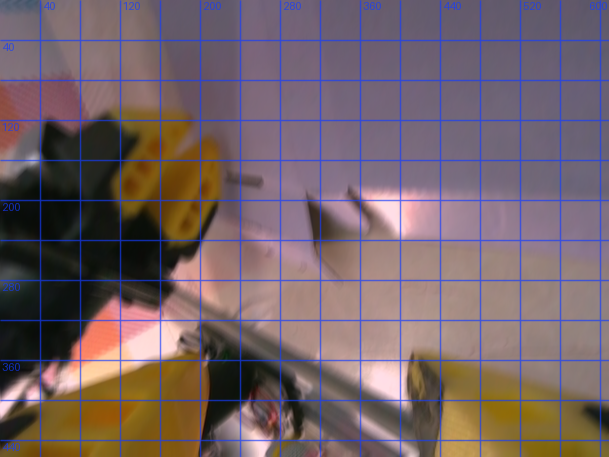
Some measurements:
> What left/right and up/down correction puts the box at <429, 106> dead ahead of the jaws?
right: 4.7 centimeters, then up: 5.2 centimeters
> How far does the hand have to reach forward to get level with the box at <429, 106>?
8.0 centimeters
